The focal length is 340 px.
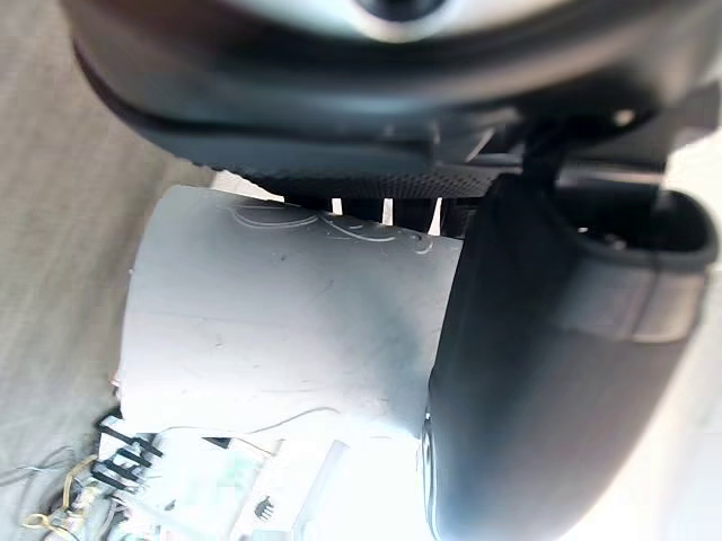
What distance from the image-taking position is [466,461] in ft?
0.202

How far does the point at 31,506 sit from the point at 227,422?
174.5 centimetres

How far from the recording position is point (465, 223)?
10.7 centimetres

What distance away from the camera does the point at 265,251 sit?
8.5cm

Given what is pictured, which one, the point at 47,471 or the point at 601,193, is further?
the point at 47,471

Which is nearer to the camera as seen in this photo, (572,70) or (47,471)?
(572,70)

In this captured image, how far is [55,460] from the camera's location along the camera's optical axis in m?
1.179

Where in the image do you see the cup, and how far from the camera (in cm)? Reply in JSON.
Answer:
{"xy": [271, 328], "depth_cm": 8.2}

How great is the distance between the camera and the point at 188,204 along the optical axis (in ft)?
0.293

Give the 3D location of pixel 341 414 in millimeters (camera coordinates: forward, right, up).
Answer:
(87, -9, -33)

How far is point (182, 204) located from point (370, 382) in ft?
0.225

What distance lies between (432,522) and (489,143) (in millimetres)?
77

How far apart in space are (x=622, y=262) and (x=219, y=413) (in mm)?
90

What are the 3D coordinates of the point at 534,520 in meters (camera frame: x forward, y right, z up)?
(0.060, 0.028, -0.042)

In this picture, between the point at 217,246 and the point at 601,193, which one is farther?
the point at 217,246

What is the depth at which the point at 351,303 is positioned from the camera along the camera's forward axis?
0.278 ft

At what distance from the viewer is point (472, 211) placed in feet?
0.341

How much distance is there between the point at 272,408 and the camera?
0.086 metres
